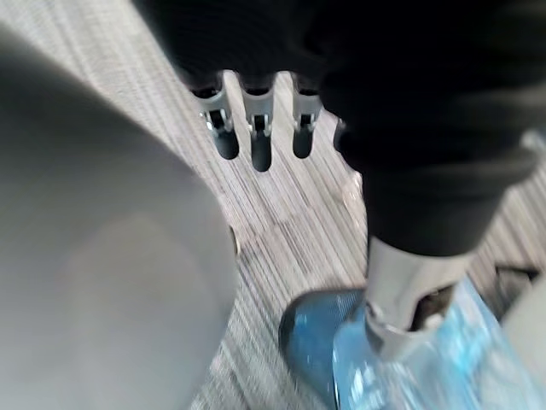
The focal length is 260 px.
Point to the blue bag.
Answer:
(403,366)

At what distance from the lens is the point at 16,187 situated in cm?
7.4

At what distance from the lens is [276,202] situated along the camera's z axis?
22.39 inches

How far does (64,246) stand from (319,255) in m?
0.518

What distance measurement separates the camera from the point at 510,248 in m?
0.837

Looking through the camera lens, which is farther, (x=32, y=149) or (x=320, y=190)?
(x=320, y=190)

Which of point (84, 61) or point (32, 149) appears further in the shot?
point (84, 61)

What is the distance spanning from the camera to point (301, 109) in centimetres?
13.8

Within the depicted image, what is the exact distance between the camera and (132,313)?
0.105 m

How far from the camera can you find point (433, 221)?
0.056 metres

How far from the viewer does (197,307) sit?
13.6 cm

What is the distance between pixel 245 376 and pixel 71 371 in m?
0.440

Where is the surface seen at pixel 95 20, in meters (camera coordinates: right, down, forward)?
(-0.386, -0.401, 0.533)

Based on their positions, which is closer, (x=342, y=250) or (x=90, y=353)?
(x=90, y=353)

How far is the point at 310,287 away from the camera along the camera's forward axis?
0.545m

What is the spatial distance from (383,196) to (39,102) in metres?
0.108

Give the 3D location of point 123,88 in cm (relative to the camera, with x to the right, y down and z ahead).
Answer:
(-31.4, -24.7, 51.3)
